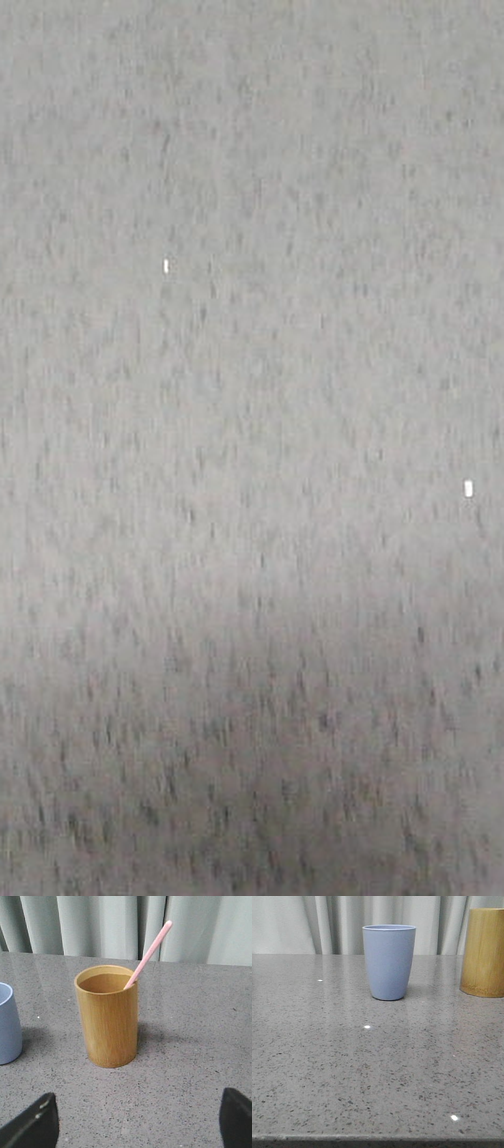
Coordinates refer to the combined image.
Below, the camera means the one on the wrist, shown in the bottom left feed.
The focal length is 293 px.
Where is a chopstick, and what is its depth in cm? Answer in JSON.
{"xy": [149, 952], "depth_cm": 33.7}
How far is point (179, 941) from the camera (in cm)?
69.1
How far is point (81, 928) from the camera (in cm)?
71.3
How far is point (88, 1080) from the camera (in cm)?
41.6
